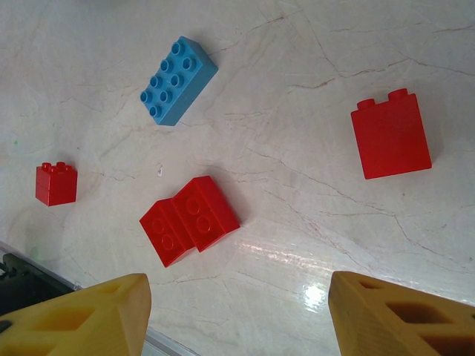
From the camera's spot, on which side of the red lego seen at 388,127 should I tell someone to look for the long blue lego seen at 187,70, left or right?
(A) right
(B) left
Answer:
B
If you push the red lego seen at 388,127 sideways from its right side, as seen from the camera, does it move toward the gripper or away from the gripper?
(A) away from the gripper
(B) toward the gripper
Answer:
B
